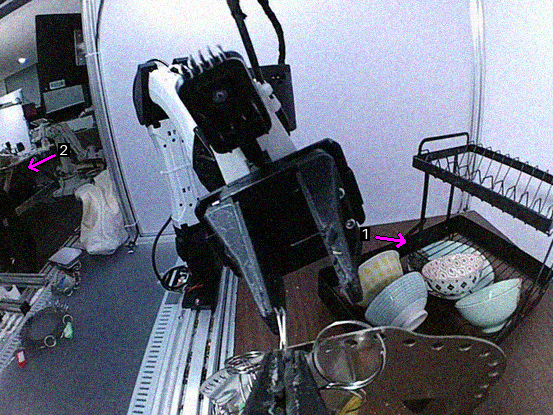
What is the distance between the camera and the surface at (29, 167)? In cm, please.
302.2 centimeters.
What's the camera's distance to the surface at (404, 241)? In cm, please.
55.9 centimeters.
